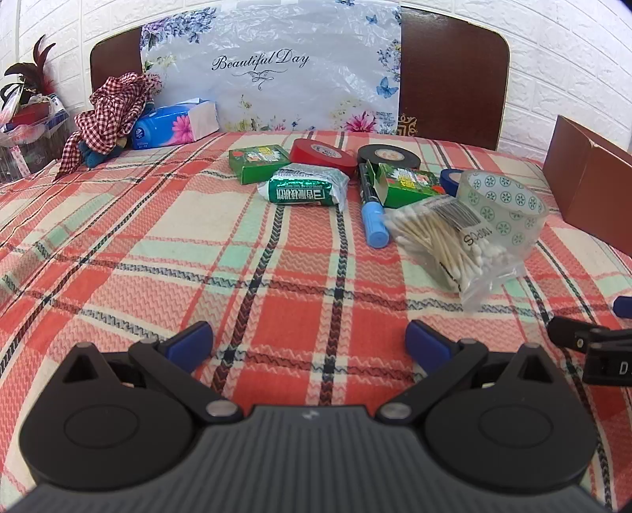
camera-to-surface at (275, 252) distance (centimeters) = 19.9
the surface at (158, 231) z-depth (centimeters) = 22.3
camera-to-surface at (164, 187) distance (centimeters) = 28.9
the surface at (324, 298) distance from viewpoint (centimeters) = 16.5
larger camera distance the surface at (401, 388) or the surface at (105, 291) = surface at (105, 291)
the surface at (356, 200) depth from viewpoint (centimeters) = 26.3
